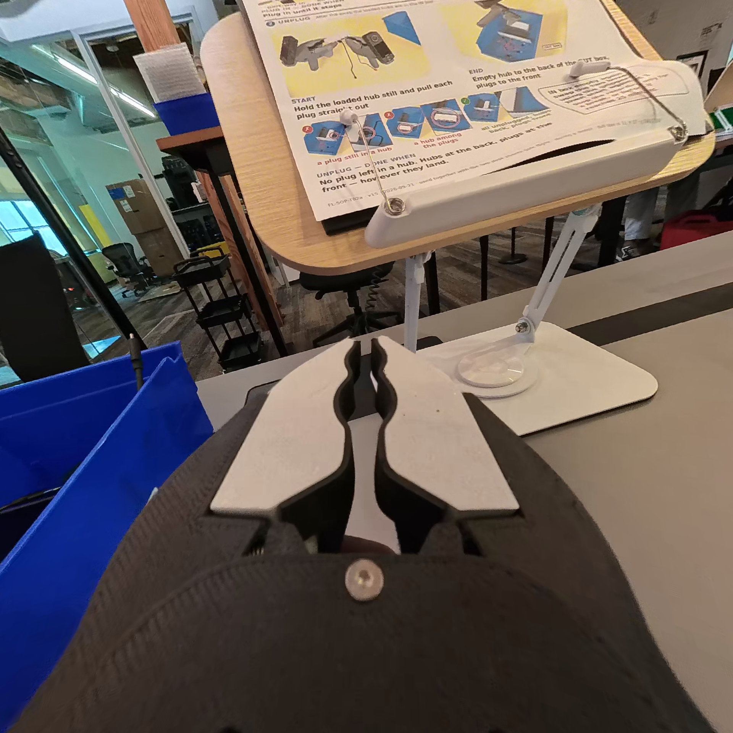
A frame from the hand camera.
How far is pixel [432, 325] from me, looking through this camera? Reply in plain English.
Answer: Its depth is about 441 mm.
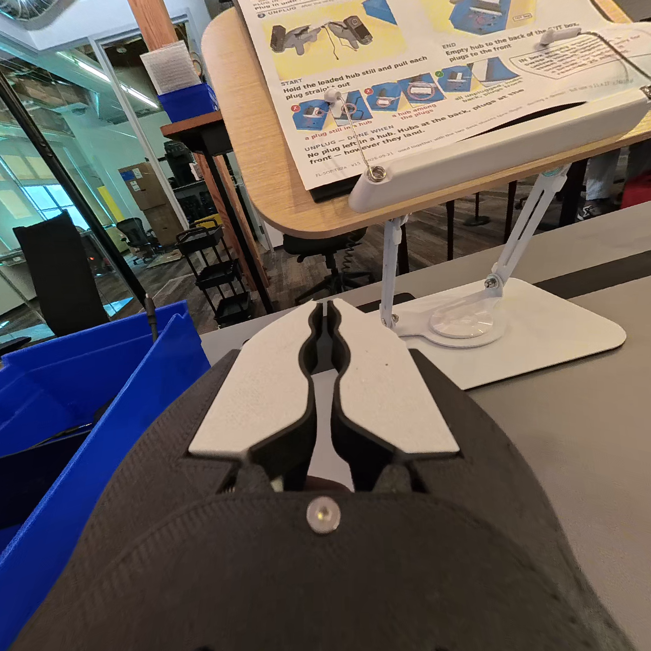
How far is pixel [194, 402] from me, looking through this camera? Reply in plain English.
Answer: Its depth is about 75 mm.
